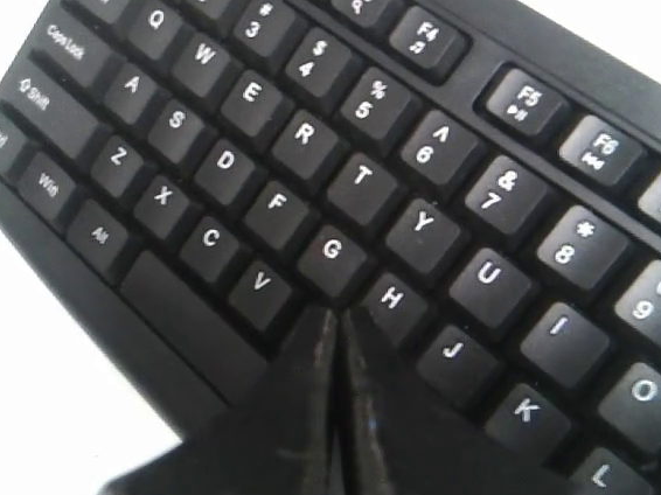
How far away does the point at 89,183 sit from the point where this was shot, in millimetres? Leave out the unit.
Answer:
172
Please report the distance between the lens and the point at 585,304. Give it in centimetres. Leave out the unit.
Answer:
12.8
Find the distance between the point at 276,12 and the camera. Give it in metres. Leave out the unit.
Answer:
0.150
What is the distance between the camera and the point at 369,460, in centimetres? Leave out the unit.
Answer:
6.5
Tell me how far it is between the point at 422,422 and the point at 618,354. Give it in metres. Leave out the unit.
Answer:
0.071
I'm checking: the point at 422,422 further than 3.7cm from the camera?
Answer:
yep
